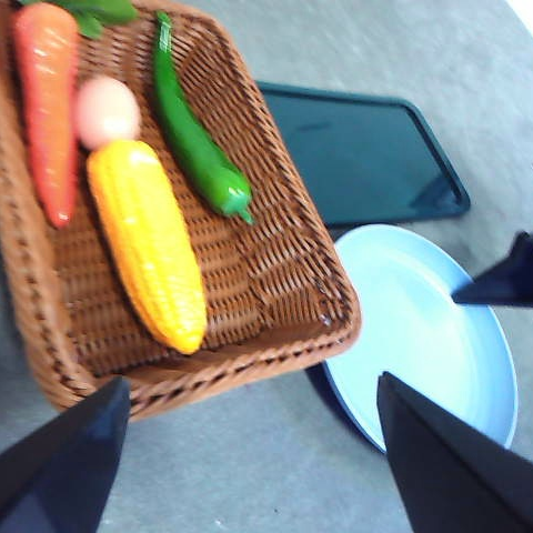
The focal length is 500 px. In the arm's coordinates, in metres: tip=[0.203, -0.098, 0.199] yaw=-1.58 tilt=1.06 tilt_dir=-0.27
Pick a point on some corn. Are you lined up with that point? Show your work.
Corn: pixel (150, 238)
Where the gripper would land if lowered vertically: (107, 526)
Offset right in the picture ~ -0.013 m (measured parallel to the ground, though from here the point appears right of the landing spot)
Offset up in the picture ~ 0.135 m
Picture right, in the arm's axes = (cos(yaw), sin(yaw)) = (cos(-1.58), sin(-1.58)) = (-0.009, -1.000)
Picture up, in the arm's axes = (-sin(yaw), cos(yaw)) = (1.000, -0.009)
Move = offset right * picture right + offset up * picture up = -0.013 * (-0.009, -1.000) + 0.135 * (1.000, -0.009) = (0.135, 0.012) m
Target = tip + move = (0.203, -0.098) + (0.135, 0.012) = (0.338, -0.086) m
Length of the move = sqrt(0.135**2 + 0.012**2) = 0.136 m
Lined up (within 0.02 m)? 0.136 >= 0.02, so no
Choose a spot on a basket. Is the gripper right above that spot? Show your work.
Basket: pixel (314, 290)
Where the gripper would land if lowered vertically: (107, 526)
Offset right in the picture ~ 0.103 m
Offset up in the picture ~ 0.140 m
Picture right, in the arm's axes = (cos(yaw), sin(yaw)) = (cos(-1.58), sin(-1.58)) = (-0.009, -1.000)
Picture up, in the arm's axes = (-sin(yaw), cos(yaw)) = (1.000, -0.009)
Move = offset right * picture right + offset up * picture up = 0.103 * (-0.009, -1.000) + 0.140 * (1.000, -0.009) = (0.139, -0.104) m
Target = tip + move = (0.203, -0.098) + (0.139, -0.104) = (0.342, -0.202) m
Length of the move = sqrt(0.139**2 + (-0.104)**2) = 0.174 m
Lined up (within 0.02 m)? 0.174 >= 0.02, so no
